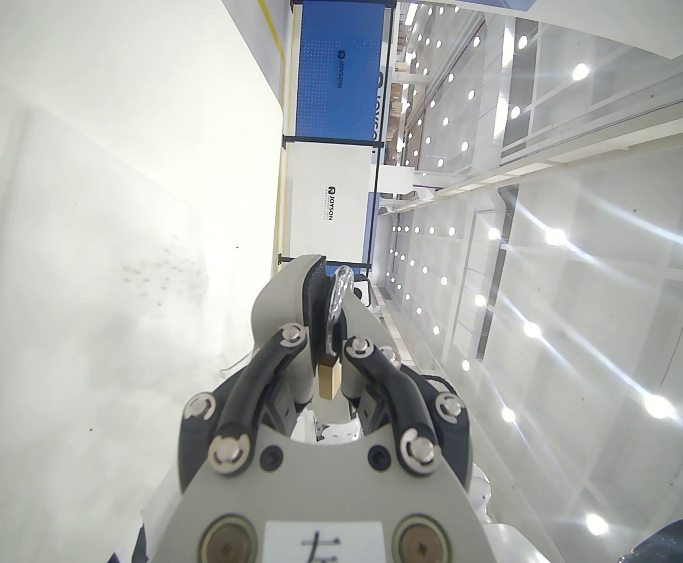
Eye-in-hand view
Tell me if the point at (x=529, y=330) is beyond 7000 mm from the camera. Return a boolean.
False

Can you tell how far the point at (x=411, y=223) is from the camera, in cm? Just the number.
662.7

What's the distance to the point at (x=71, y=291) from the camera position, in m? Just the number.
0.164

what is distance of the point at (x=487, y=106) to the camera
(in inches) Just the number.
161.0

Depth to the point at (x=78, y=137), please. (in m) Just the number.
0.153

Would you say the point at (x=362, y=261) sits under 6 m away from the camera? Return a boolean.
True

